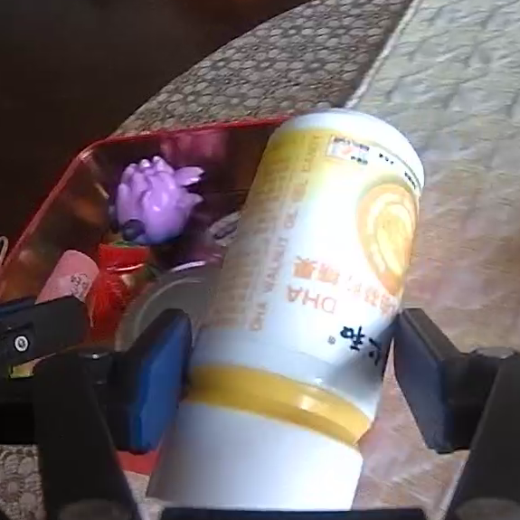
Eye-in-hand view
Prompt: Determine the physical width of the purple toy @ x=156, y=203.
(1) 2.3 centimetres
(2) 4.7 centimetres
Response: 2

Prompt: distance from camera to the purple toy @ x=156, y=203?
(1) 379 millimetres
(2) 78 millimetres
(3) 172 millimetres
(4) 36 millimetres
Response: 1

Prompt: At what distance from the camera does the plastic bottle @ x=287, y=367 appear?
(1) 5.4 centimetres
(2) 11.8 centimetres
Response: 2

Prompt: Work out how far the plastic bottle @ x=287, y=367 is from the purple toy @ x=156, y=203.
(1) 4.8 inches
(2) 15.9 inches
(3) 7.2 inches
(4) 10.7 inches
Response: 4

